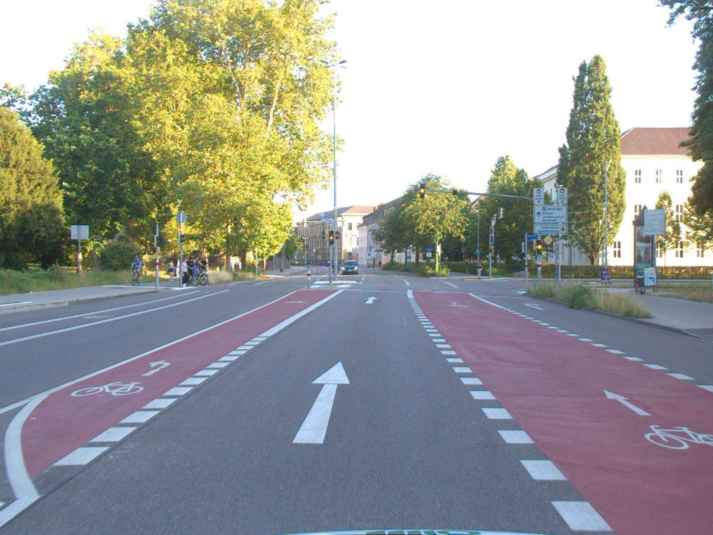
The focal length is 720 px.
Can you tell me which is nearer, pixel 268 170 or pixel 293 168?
pixel 268 170

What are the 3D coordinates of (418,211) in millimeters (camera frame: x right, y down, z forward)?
(6405, -5518, 74418)

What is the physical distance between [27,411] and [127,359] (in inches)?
146

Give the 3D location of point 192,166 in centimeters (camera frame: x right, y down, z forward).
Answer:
(-1370, -801, 6061)

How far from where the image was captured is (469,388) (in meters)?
8.48

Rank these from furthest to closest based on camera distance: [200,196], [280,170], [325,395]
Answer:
[280,170] > [200,196] > [325,395]

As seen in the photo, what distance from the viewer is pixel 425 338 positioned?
1407 centimetres

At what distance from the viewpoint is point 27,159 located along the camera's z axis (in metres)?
61.6

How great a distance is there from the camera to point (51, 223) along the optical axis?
6031 centimetres

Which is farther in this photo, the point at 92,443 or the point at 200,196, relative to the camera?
the point at 200,196

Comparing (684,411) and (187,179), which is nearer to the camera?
(684,411)

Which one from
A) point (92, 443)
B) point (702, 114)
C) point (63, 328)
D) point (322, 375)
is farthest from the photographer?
point (702, 114)

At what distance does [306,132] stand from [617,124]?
31.5 metres

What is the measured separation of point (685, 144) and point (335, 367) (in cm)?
3185

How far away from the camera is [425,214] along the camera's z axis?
74.6 m

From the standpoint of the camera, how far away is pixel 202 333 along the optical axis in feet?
48.9

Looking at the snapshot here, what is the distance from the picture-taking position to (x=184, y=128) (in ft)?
232

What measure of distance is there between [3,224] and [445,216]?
40.5 meters

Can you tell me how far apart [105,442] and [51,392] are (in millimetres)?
2883

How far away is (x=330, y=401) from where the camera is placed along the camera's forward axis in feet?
25.4

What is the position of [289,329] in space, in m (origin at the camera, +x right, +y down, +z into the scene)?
(-1.43, 1.26, 15.45)

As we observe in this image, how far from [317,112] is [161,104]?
15.2 meters

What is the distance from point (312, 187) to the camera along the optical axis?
72.5m
